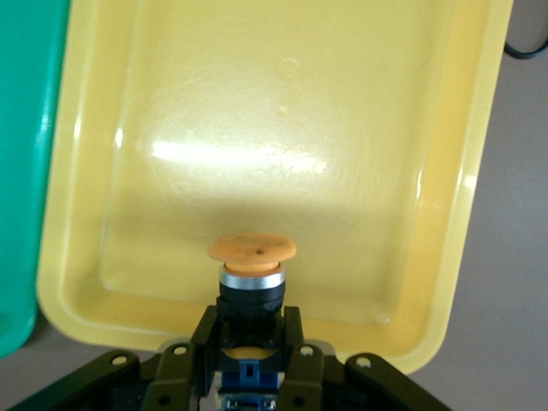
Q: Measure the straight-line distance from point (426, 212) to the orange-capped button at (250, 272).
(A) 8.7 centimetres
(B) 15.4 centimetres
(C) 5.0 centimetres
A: (B) 15.4 centimetres
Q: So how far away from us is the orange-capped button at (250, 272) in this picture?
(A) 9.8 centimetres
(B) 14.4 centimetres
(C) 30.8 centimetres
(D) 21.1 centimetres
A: (B) 14.4 centimetres
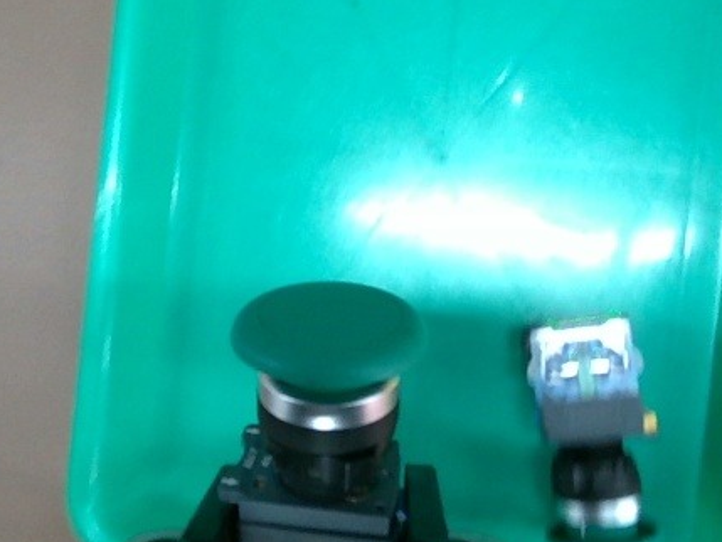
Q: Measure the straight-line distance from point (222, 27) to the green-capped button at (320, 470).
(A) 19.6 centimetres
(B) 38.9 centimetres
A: (A) 19.6 centimetres
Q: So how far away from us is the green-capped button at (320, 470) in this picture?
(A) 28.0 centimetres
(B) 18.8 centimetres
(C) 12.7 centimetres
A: (C) 12.7 centimetres
